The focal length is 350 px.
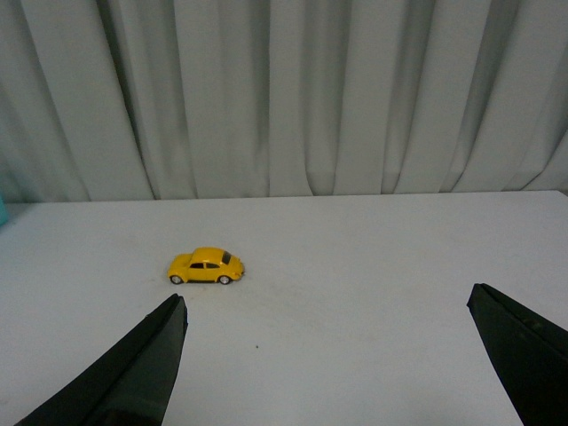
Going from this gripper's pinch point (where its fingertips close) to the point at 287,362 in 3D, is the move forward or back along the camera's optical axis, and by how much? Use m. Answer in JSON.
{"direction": "forward", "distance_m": 0.283}

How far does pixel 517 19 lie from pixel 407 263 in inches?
15.24

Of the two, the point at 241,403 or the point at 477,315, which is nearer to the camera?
the point at 477,315

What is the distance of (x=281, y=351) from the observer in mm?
397

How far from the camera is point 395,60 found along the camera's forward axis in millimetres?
549

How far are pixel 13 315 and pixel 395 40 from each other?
65.3 centimetres

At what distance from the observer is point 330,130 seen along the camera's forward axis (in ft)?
2.035

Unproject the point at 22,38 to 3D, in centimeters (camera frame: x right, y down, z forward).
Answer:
(-38.9, -26.6, 52.2)

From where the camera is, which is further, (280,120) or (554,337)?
(280,120)

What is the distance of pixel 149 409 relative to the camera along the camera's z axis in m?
0.080

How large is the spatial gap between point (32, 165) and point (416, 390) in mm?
710

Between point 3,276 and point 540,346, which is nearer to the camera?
point 540,346

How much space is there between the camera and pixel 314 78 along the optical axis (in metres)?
0.569

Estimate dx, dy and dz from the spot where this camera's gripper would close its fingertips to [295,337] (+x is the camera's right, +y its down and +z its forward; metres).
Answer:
(0.005, 0.118, 0.313)

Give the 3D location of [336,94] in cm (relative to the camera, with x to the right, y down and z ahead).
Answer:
(8.7, -20.4, 58.7)

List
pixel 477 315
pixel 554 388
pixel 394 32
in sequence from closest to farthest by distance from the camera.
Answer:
pixel 554 388, pixel 477 315, pixel 394 32

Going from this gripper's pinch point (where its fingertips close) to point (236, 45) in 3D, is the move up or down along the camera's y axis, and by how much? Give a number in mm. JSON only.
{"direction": "up", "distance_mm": 282}

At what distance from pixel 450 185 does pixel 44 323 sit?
0.699 m

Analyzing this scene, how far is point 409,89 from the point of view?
1.926 ft

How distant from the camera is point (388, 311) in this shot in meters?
0.444

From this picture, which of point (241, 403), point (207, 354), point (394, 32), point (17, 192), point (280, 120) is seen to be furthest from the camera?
point (17, 192)

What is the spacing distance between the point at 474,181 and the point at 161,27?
60.4cm

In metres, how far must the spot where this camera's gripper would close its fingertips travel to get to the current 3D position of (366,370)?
0.317

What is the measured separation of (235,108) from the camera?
586mm

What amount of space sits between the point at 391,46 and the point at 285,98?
0.585 ft

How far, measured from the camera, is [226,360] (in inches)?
15.28

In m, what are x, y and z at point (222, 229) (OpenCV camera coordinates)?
(-0.109, 0.021, 0.624)
